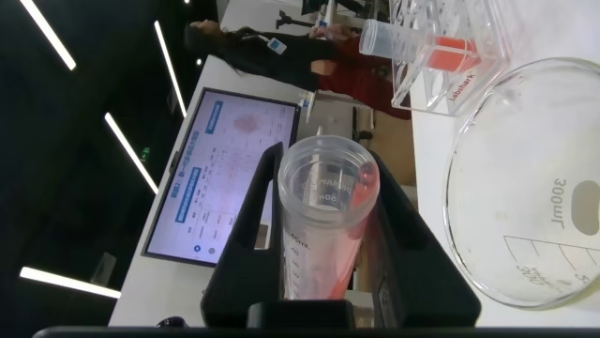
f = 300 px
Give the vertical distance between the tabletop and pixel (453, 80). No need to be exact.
3 cm
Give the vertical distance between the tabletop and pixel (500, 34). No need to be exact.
0 cm
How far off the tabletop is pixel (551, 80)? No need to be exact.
10 cm
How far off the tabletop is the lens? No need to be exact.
18 cm
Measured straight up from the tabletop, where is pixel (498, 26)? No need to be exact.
0 cm
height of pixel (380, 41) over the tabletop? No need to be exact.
11 cm
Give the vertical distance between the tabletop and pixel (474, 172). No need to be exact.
10 cm
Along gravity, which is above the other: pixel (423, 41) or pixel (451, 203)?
pixel (451, 203)
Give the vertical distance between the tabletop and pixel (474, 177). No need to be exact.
10 cm
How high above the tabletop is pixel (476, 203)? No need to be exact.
9 cm
